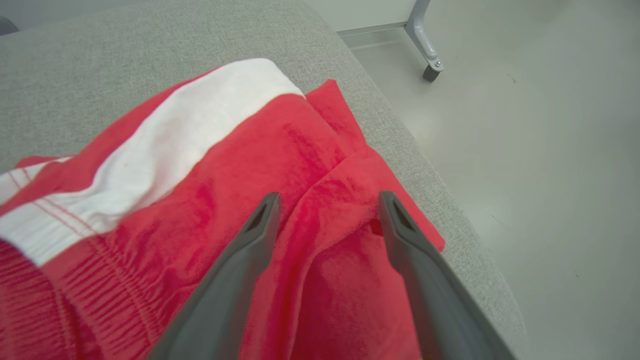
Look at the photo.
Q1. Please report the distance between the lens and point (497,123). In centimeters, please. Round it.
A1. Close to 81 cm.

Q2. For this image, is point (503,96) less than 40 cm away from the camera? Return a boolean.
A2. False

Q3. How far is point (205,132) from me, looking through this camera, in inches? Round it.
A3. Around 6 in.

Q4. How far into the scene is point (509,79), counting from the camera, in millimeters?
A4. That's 904 mm.

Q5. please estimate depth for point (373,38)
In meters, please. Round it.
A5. Looks like 0.88 m.

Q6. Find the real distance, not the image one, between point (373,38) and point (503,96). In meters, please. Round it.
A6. They're about 0.51 m apart.

